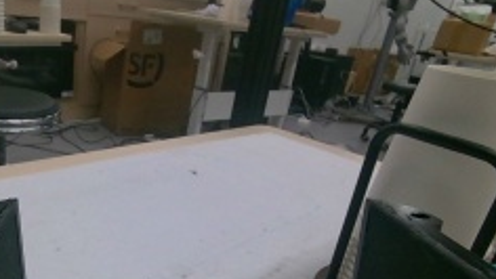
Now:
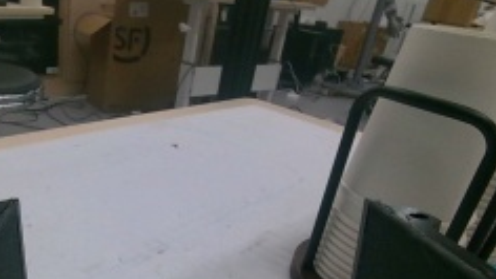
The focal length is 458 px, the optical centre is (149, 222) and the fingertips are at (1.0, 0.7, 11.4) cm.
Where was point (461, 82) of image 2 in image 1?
[474, 121]
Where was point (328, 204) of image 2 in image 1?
[348, 234]
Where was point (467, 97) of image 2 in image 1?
[481, 135]
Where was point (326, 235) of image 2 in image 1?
[345, 263]
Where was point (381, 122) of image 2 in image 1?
[398, 157]
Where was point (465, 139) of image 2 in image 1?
[480, 174]
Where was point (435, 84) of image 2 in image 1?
[450, 122]
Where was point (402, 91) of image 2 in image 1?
[418, 128]
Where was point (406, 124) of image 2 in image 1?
[422, 160]
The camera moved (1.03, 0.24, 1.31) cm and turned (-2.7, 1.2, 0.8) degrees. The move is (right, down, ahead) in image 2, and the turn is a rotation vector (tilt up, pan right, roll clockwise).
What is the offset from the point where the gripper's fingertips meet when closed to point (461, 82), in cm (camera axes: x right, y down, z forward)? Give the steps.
In image 1: (474, 121)
Lens distortion: small
Corrected for the turn = (474, 121) rotated by (2.7, -1.2, -0.8) degrees = (462, 95)
Shift in y = 95 - 82 = 13 px
Pixels from centre = 95 - 222 = -127 px
Depth = (focal length * move down - pixels from centre * move ahead) / shift = (458 * 0.24 - (-127) * 1.31) / 13 = (109.92 - (-166.37)) / 13 = 276.29 / 13 = 21.3 cm
Right of the camera: about 14.7 cm
Down from the camera: about -6.6 cm
From the fingertips = (right, down, depth) - fingertips = (14.7, -6.6, 21.3) - (1.0, 0.7, 11.4) = (13.7, -7.3, 9.9) cm
If I closed now, would that point be between the fingertips? no
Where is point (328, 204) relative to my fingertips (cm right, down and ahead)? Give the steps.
In image 1: (348, 234)
Lens distortion: small
Corrected for the turn = (348, 234) rotated by (2.7, -1.2, -0.8) degrees = (337, 210)
Shift in x = 337 - 328 = 9 px, too small to triangulate
Estimated depth: about 25.7 cm
Right of the camera = (x - centre x) * depth / focal length = (328 - 149) * 25.7 / 458 = 10.0 cm
Down from the camera = (y - centre y) * depth / focal length = (204 - 222) * 25.7 / 458 = -1.0 cm
From the fingertips = (right, down, depth) - fingertips = (10.0, -1.0, 25.7) - (1.0, 0.7, 11.4) = (9.0, -1.7, 14.3) cm
If I closed now, would that point be between the fingertips? no
